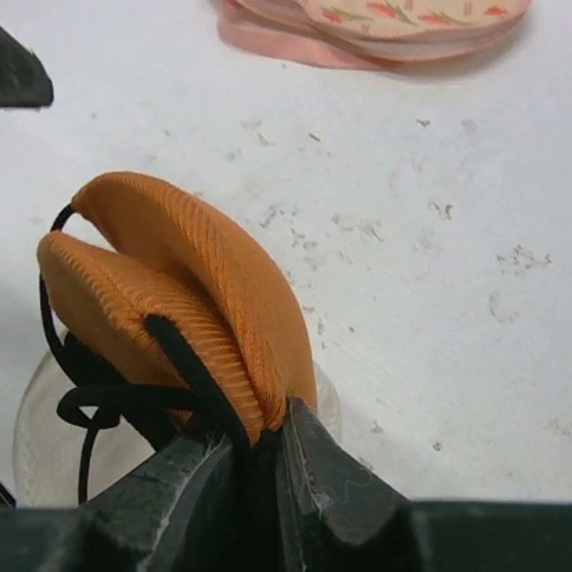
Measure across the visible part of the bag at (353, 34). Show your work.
Actual span ≈ 25.8 cm
Endpoints: (219, 34), (506, 34)
Span in the image = 506 − 219 = 287 px
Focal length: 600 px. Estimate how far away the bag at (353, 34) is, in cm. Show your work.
Depth = focal length × actual span ÷ span in the image = 600 × 25.8 ÷ 287 = 53.9 cm
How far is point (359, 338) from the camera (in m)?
0.399
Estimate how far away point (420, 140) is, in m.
0.489
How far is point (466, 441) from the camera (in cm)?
36.1
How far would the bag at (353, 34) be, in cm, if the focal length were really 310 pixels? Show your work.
Depth = focal length × actual span ÷ span in the image = 310 × 25.8 ÷ 287 = 27.9 cm
